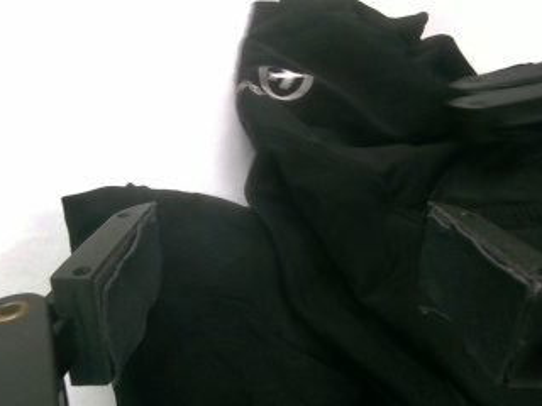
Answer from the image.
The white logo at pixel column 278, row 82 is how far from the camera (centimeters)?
19.3 centimeters
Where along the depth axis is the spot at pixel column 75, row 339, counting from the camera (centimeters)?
6.3 centimeters
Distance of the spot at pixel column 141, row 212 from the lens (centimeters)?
9.1 centimeters
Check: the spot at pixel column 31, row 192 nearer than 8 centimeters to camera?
nope
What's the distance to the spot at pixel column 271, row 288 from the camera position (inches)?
5.4 inches
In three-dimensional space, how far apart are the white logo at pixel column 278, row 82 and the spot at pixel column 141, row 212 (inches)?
5.0 inches
